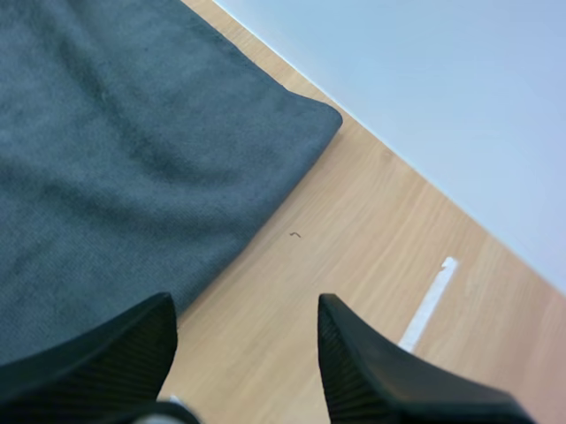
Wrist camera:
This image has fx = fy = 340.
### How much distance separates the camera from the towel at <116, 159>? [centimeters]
roughly 27.0 cm

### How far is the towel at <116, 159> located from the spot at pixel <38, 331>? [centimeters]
roughly 13.2 cm

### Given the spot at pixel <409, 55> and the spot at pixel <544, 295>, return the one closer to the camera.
the spot at pixel <409, 55>

